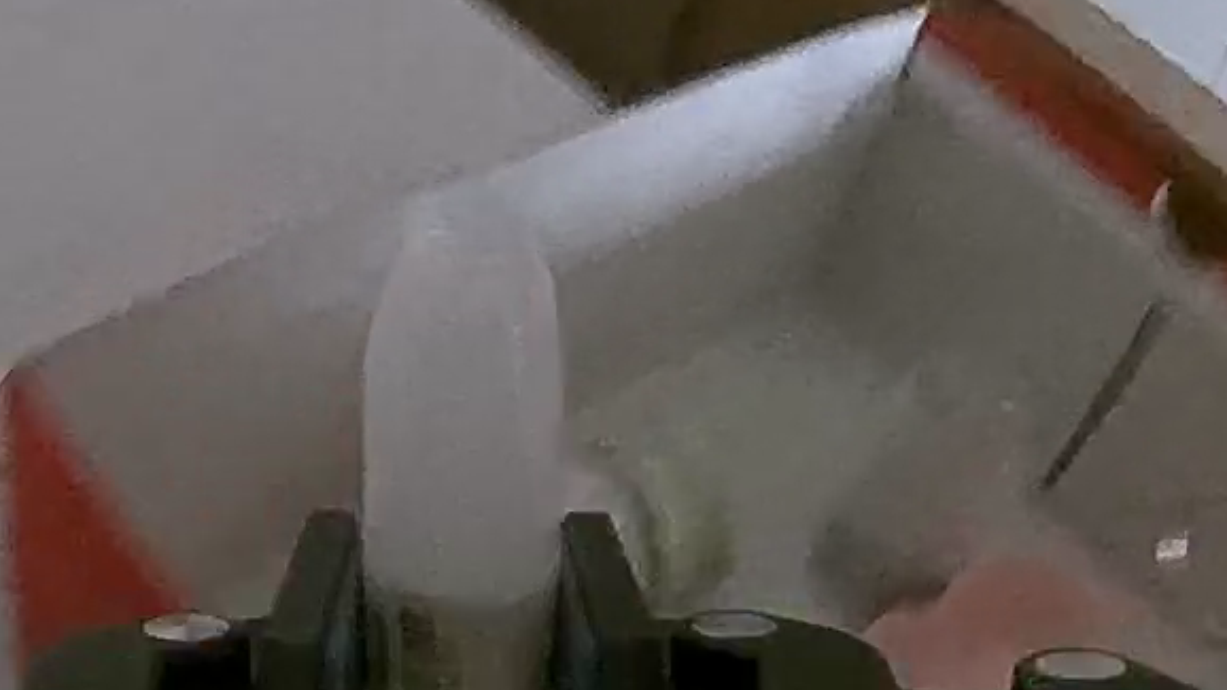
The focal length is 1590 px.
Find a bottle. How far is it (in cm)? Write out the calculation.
Pixel: (465, 361)
Edges: (366, 575), (555, 575)
Span in pixels = 555 − 366 = 189 px
Real span ≈ 1.4 cm
Depth = focal length × real span / span in pixels = 1590 × 1.4 / 189 = 11.8 cm
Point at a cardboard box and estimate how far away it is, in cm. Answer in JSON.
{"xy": [867, 283], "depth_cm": 46.7}
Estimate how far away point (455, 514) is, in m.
0.116
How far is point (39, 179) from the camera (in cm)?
46.1
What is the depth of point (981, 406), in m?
0.363
